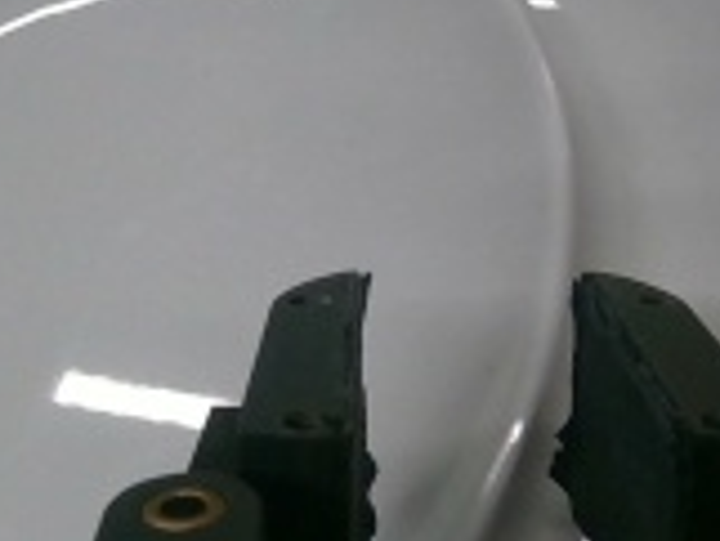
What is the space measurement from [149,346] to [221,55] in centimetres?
6.5

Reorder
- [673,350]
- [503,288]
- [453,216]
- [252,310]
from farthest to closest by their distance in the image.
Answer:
[252,310] > [453,216] > [503,288] > [673,350]

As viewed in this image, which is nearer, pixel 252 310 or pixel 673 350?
pixel 673 350

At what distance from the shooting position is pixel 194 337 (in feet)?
0.548

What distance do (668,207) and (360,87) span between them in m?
0.074

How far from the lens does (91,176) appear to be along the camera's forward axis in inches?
7.87

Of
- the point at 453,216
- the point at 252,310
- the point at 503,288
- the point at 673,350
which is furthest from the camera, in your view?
the point at 252,310

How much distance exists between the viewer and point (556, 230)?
0.385ft

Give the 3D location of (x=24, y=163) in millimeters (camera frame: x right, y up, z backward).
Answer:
(-71, 23, -208)

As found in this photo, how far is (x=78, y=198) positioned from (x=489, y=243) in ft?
0.332

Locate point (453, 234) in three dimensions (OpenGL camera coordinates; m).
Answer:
(0.014, 0.005, -0.140)

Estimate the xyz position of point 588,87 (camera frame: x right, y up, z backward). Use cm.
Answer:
(3.3, 2.7, -14.1)

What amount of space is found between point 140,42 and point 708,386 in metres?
0.165

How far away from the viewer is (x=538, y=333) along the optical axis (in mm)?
106

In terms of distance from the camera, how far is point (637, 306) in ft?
0.290

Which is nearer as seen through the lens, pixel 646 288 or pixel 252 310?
pixel 646 288

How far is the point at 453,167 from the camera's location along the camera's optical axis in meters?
0.149

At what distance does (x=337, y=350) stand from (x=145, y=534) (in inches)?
0.95

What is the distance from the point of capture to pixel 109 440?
6.36 inches

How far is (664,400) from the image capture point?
7.5 cm

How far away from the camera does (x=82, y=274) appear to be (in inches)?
7.36

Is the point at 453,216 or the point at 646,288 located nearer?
the point at 646,288

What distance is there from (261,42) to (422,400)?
0.102m
